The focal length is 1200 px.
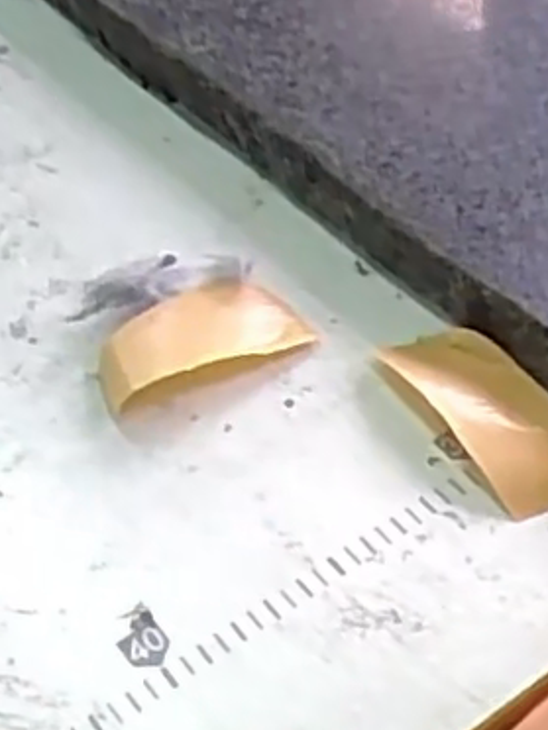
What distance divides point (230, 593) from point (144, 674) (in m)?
0.029

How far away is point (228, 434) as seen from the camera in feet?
1.086

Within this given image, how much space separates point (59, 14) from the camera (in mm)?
475

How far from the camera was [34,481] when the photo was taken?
32.4cm

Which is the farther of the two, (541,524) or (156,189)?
(156,189)

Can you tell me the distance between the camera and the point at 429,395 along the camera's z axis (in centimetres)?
33.1

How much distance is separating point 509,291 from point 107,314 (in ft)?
0.384

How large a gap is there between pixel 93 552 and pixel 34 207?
0.140m

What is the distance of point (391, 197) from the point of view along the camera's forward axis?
362 mm

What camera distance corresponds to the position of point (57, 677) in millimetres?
284

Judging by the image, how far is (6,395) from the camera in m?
0.345

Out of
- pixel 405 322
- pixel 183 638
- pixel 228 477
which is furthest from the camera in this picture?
pixel 405 322

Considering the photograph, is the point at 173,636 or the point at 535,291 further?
the point at 535,291

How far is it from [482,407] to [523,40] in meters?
0.151

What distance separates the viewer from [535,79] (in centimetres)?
39.8

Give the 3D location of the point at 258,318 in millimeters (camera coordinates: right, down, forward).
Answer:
(-5, -13, 353)

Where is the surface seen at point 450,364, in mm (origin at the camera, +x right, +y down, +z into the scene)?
(50, 0, 341)

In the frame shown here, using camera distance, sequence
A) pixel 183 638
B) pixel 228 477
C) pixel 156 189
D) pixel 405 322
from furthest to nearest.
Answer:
pixel 156 189
pixel 405 322
pixel 228 477
pixel 183 638

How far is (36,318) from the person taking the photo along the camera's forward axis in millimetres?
366

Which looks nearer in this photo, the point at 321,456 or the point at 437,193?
the point at 321,456

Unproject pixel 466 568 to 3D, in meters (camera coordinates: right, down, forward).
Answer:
(0.048, 0.051, 0.297)

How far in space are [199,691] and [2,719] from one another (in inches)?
1.83

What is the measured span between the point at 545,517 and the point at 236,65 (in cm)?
19.3
